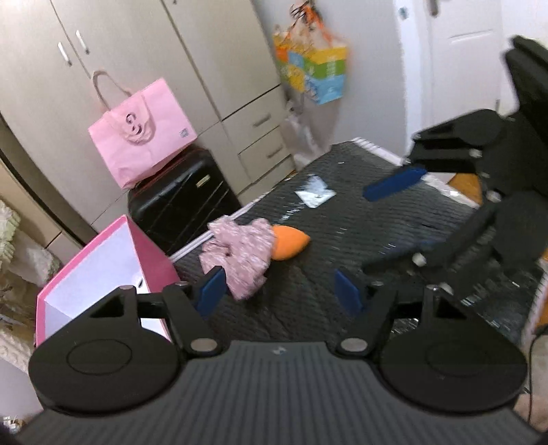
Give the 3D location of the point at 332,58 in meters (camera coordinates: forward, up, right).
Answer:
(0.661, 0.463, 0.166)

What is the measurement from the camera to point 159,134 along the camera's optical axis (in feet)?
2.467

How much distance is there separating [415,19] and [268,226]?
2.234ft

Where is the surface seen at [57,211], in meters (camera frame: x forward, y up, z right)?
(0.812, 0.000, -0.963)

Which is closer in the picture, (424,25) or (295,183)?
(295,183)

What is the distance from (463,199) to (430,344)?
318 mm

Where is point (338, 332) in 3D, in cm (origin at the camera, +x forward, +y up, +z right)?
(23.0, -12.2, 6.2)

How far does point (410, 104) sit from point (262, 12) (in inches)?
28.57

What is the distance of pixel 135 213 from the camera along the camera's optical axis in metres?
0.757

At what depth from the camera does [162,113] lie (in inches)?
29.17

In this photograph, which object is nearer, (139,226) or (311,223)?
(311,223)

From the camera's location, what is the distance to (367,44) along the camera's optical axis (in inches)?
23.17

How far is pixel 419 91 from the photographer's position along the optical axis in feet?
2.044

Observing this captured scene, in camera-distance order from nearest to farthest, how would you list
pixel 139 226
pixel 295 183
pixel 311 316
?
pixel 311 316 < pixel 295 183 < pixel 139 226

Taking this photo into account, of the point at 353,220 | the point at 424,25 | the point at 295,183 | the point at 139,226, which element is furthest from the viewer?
the point at 139,226

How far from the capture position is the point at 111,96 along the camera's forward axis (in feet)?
2.257

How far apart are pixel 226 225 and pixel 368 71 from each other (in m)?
0.661

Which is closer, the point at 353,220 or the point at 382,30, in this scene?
the point at 353,220

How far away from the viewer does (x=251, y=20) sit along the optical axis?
85.6cm

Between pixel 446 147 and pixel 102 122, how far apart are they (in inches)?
35.76

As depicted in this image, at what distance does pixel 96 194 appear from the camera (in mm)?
808

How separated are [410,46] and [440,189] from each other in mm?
479

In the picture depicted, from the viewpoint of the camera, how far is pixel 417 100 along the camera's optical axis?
2.102ft
